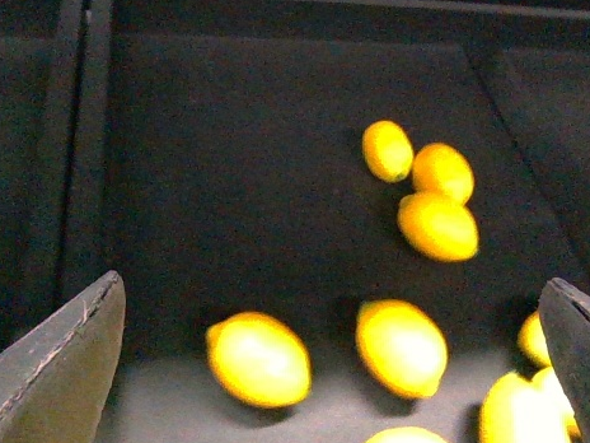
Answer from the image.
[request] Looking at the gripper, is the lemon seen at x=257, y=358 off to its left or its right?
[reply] left
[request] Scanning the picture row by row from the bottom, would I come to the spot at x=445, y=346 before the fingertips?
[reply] yes
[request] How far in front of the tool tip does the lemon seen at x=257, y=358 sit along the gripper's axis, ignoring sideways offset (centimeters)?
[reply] 19.4 cm
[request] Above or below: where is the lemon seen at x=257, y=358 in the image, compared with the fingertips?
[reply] below
